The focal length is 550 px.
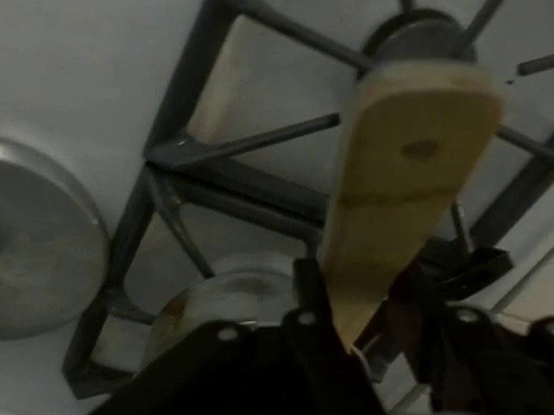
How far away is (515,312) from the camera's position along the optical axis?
17.69 inches

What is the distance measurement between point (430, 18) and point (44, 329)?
326 mm

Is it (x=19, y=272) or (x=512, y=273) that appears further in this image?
(x=512, y=273)

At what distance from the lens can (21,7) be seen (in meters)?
0.29

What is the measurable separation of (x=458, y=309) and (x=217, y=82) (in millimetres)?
242

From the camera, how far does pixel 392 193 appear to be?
0.12 meters

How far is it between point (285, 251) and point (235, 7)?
18.2 centimetres

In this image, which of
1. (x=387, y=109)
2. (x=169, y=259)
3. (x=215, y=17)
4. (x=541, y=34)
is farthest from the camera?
(x=169, y=259)

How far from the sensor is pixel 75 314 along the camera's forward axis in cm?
38.2

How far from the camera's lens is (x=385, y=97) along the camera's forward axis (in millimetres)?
96

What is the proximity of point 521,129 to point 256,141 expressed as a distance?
7.15 inches

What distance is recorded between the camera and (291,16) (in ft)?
1.02

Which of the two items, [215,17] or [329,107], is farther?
[329,107]

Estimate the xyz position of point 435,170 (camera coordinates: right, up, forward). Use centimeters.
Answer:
(3.2, 0.7, 11.3)

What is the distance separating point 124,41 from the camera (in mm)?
305

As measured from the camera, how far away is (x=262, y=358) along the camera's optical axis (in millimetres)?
120

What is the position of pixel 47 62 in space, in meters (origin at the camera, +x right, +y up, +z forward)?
(-0.129, 0.082, 0.307)
